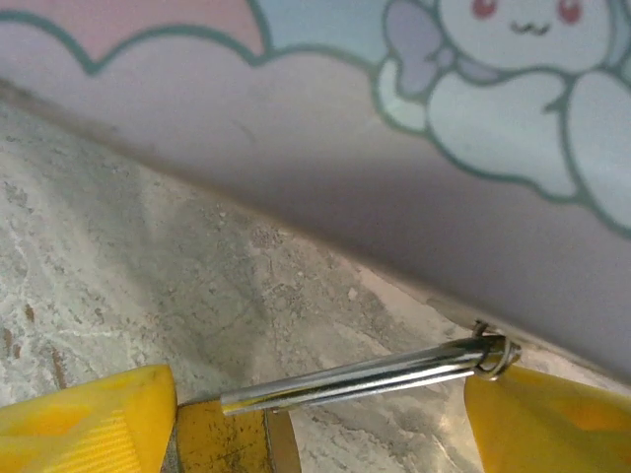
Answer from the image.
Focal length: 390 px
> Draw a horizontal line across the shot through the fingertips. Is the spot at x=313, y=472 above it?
No.
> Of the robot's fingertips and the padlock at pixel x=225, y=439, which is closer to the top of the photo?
The robot's fingertips are nearer the top of the photo than the padlock at pixel x=225, y=439.
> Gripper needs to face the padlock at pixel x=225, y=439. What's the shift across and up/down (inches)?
Move 0.9 inches to the left and 0.3 inches down.
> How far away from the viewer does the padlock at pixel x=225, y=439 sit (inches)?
The depth is 3.4 inches.
